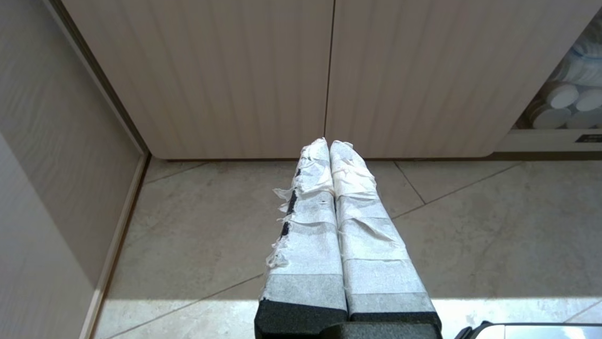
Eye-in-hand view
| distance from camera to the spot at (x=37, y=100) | 55.0 cm |
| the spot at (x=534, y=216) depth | 83.3 cm |
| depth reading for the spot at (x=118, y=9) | 54.5 cm |
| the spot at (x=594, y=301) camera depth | 71.4 cm |
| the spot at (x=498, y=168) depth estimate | 91.7 cm |
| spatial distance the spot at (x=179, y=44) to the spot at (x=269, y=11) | 17.2 cm |
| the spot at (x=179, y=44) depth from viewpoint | 59.7 cm |
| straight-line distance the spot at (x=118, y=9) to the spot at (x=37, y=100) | 19.6 cm |
